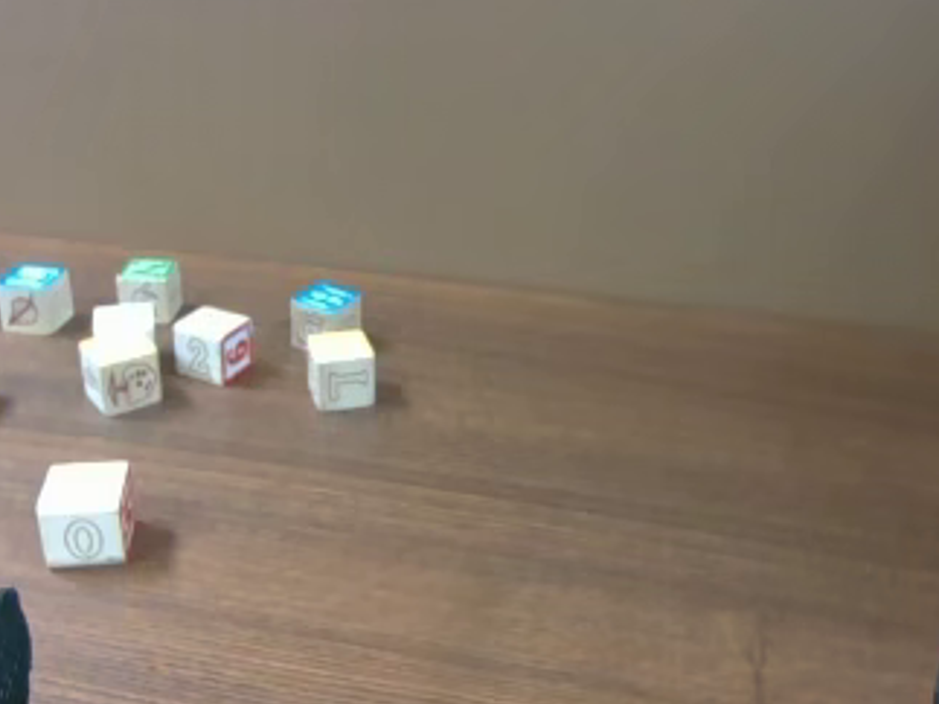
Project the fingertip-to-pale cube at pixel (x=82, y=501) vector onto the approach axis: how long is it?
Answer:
about 22 cm
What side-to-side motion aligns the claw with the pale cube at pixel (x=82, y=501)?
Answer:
left: 16 cm
